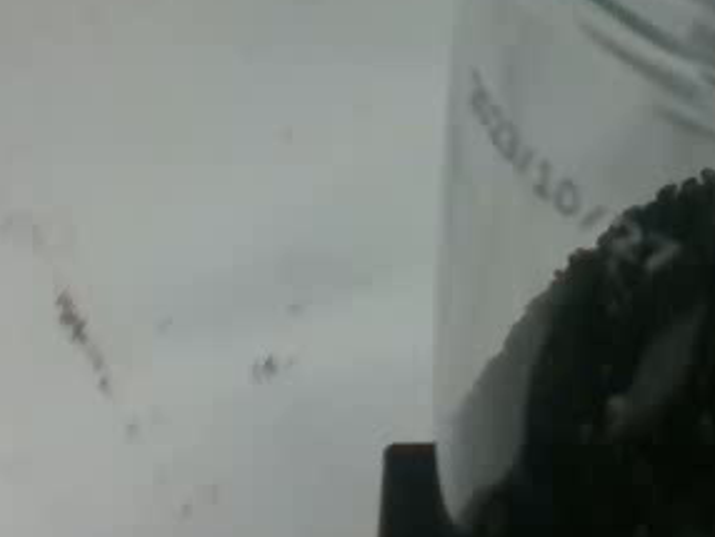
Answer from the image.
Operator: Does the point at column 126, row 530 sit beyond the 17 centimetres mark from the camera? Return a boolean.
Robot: True
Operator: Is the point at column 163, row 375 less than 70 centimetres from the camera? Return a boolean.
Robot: True
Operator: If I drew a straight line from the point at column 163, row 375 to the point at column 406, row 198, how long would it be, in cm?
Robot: About 8.1 centimetres
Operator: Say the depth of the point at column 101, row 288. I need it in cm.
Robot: About 41.8 centimetres
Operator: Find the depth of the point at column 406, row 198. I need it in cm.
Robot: About 41.2 centimetres
